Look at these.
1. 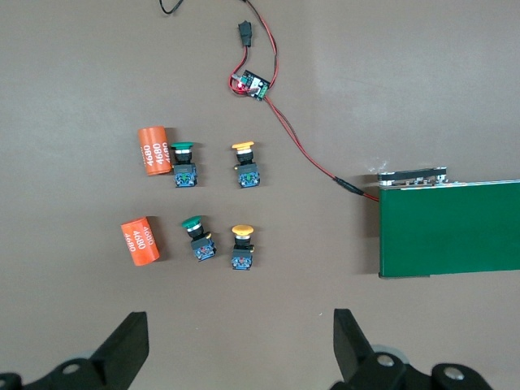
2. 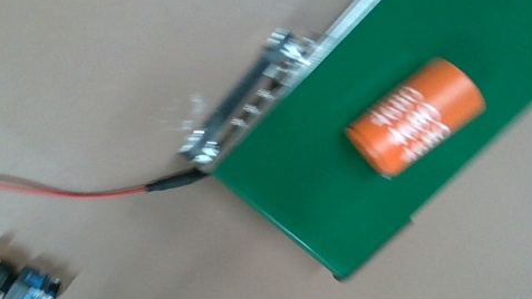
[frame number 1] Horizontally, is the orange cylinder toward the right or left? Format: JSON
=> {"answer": "left"}
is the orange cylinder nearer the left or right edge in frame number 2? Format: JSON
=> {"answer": "right"}
